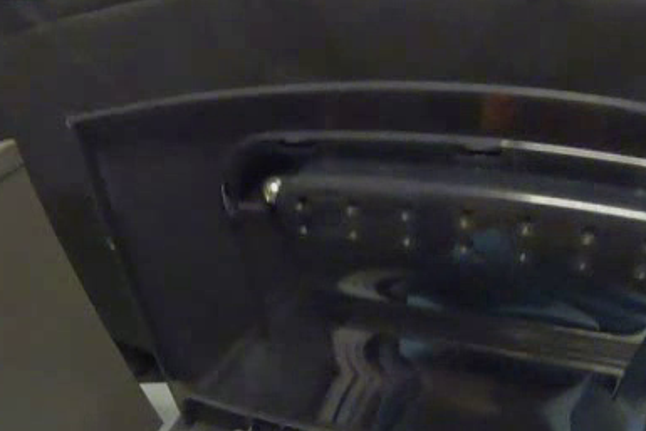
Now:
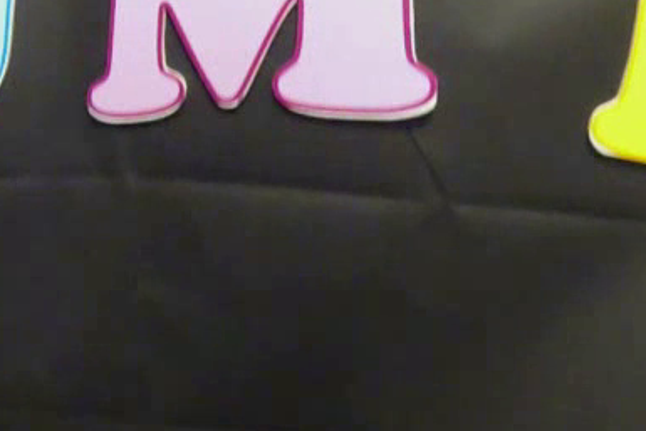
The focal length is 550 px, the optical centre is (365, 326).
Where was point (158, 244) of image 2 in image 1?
[287, 34]
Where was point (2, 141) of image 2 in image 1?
out of view
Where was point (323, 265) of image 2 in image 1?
[441, 41]
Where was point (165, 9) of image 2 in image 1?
out of view
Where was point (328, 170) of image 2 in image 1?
out of view
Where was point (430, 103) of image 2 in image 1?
out of view
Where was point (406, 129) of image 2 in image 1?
out of view
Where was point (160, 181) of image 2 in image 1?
out of view
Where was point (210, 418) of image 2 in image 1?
hidden
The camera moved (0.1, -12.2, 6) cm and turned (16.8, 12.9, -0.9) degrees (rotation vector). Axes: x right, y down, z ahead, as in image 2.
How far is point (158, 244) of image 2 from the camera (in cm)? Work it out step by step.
In image 1: (287, 34)
Lens distortion: too large to triangulate
Depth by eye: about 55.6 cm
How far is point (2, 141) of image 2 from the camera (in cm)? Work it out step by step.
In image 1: out of view, so can't triangulate
Depth by eye: about 49.5 cm
